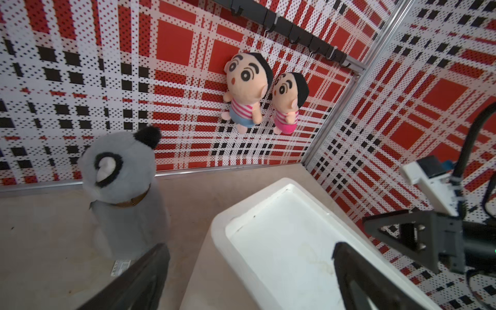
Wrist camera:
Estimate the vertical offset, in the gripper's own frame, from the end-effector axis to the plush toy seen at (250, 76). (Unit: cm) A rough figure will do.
up 6
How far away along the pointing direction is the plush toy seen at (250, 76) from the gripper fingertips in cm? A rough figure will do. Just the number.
35
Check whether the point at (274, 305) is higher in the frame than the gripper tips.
no
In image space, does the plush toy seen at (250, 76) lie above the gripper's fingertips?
yes
